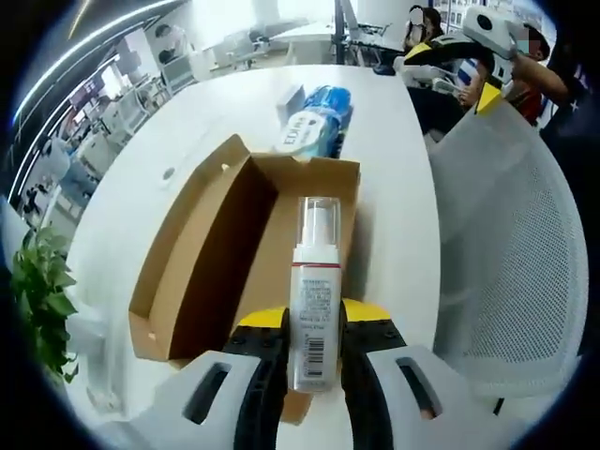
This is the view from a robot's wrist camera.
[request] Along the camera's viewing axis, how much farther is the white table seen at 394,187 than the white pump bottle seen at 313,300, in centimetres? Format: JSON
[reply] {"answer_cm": 22.0}
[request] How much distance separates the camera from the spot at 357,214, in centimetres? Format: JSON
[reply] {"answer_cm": 30.0}
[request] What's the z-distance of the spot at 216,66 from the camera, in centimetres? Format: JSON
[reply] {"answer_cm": 289.8}
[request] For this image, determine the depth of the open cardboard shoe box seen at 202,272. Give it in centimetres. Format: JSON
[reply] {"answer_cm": 19.5}
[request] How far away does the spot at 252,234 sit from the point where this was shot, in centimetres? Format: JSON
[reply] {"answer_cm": 28.6}
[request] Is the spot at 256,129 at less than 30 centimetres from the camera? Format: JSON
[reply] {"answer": false}
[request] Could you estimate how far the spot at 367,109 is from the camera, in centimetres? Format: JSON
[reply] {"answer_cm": 45.0}
